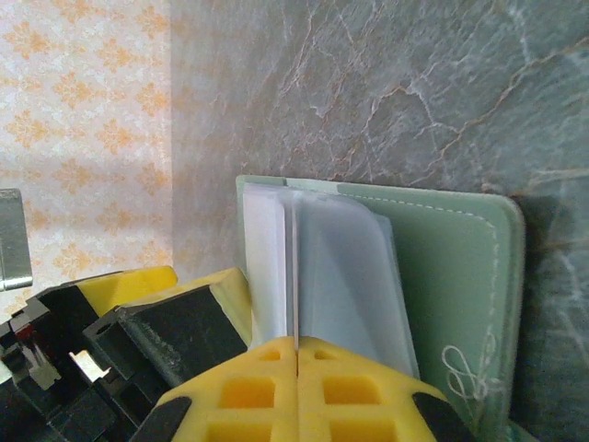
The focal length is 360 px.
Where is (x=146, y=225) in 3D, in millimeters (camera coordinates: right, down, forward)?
(-270, 13, 640)

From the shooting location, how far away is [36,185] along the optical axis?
0.569 meters

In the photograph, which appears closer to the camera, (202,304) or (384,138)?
(384,138)

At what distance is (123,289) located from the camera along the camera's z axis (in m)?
0.242

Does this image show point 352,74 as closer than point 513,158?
No

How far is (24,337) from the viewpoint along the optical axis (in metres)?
0.170

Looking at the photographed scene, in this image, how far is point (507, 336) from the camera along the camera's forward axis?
0.207ft

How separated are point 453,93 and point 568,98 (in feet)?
0.078

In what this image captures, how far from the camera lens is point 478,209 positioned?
0.221 feet

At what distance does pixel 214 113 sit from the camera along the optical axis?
0.977ft

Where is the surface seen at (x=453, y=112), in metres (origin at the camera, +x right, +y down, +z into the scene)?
(0.033, -0.023, 0.077)

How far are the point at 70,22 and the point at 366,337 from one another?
729 millimetres

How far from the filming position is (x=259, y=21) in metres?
0.193

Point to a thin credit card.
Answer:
[294,267]

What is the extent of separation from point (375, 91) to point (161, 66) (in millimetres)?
659

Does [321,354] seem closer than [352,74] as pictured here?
Yes

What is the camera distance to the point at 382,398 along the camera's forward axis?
0.215 feet

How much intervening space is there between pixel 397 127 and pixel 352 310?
5.1cm
